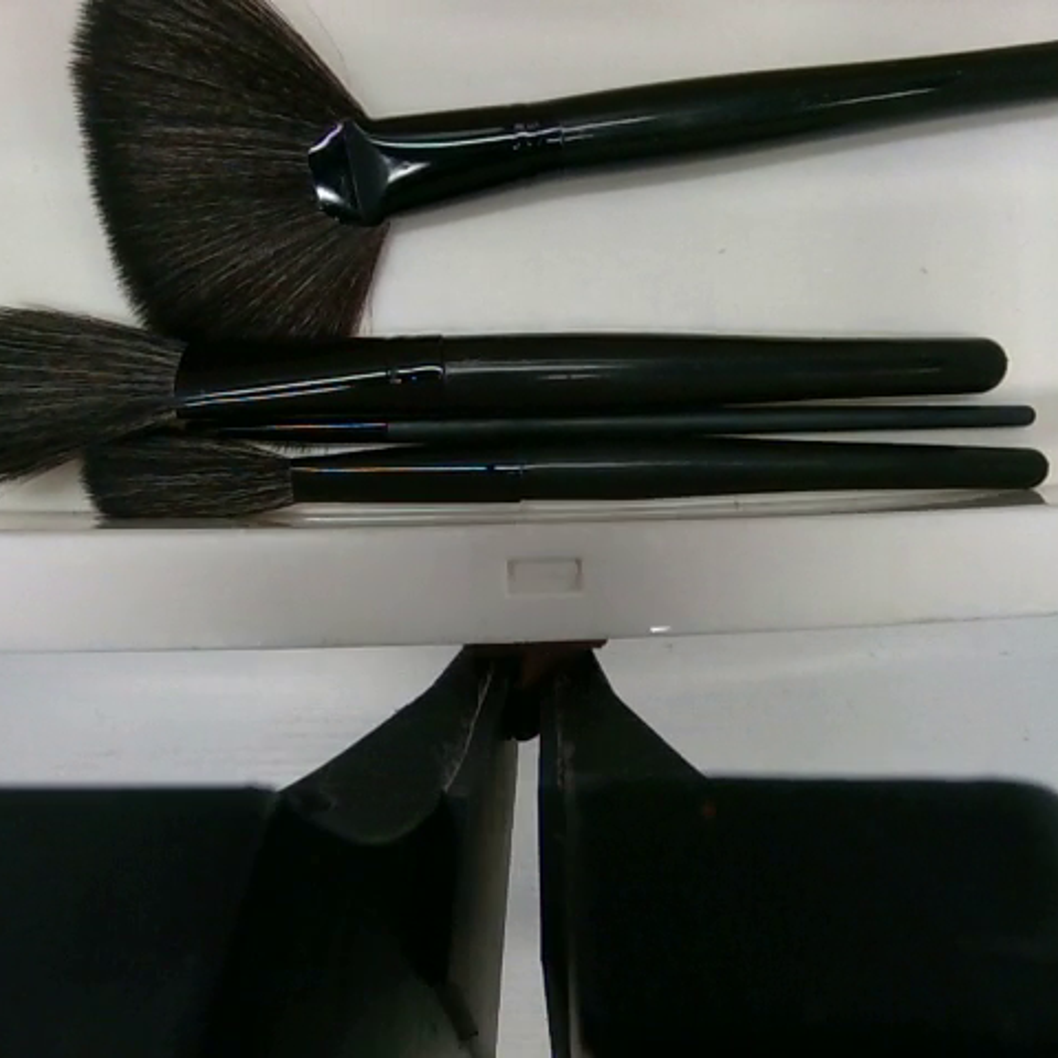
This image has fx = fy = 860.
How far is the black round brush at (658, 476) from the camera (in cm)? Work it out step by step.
True size ≈ 20.9 cm
Edges: (82, 476), (1043, 476)
Apparent size = 1043 - 82 = 961 px
Depth = focal length · true size / apparent size = 860 · 20.9 / 961 = 18.7 cm
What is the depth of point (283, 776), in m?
0.241
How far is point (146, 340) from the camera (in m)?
0.170
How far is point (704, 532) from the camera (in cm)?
10.7
